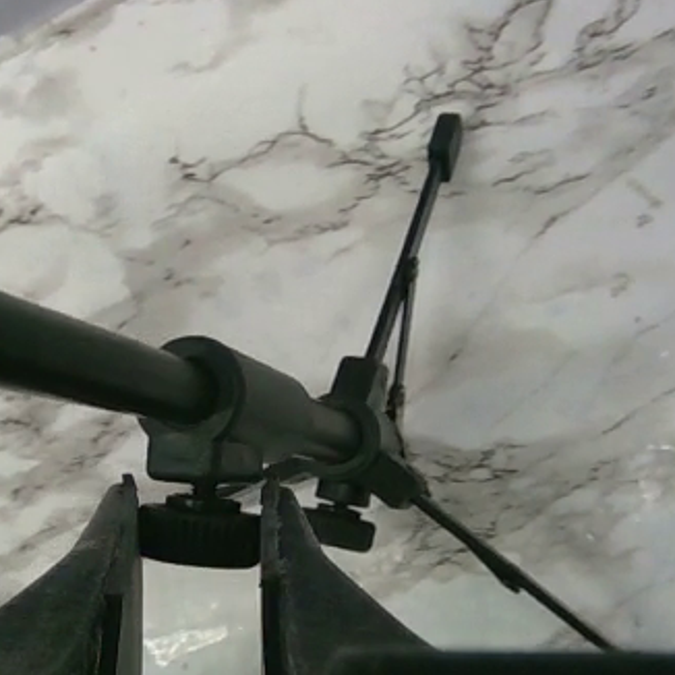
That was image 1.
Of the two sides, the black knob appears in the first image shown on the left.
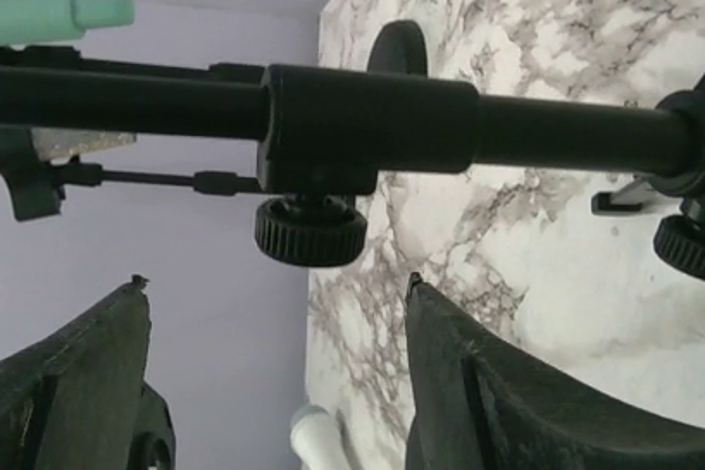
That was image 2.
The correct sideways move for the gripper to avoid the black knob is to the left.
